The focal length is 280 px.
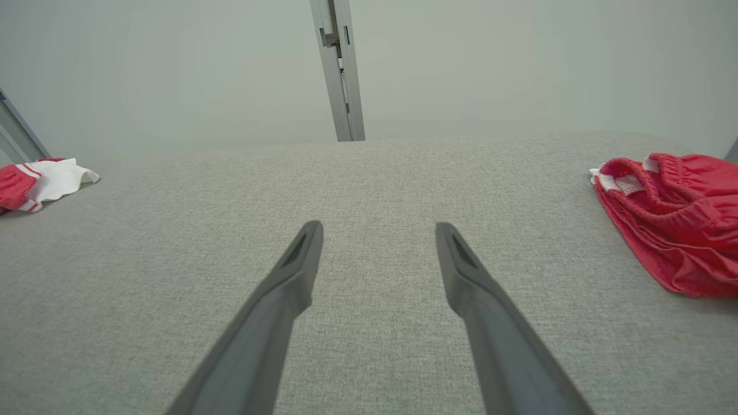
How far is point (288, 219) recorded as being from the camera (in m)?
0.276

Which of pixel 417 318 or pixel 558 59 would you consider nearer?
pixel 417 318

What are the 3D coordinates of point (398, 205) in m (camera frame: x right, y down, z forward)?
(0.030, -0.001, 0.275)

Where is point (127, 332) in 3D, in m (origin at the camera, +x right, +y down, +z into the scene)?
(-0.175, 0.092, 0.200)

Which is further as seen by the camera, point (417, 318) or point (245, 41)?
point (245, 41)

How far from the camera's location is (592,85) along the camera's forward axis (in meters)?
0.612

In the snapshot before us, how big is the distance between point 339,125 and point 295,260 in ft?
2.270

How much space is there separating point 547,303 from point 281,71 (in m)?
0.702

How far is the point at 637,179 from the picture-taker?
0.232 meters

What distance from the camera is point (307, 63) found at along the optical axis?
2.155 feet

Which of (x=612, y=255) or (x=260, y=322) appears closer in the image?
(x=260, y=322)

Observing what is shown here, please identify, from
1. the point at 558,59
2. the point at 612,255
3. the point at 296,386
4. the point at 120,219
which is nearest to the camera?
the point at 296,386

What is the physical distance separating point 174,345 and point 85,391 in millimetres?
61

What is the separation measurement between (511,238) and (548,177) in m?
0.114

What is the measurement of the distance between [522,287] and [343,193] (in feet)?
0.606

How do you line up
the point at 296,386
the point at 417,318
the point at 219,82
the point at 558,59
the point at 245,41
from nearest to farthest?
the point at 296,386, the point at 417,318, the point at 558,59, the point at 245,41, the point at 219,82

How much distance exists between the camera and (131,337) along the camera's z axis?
0.197 metres

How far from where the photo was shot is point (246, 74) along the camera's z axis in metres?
0.686

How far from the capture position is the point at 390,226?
253 millimetres

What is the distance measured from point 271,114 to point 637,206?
0.739 metres

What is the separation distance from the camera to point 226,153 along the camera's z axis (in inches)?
17.99

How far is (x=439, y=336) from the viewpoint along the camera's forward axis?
0.175 metres

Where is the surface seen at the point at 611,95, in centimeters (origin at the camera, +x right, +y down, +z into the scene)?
(54.9, -25.0, 61.9)
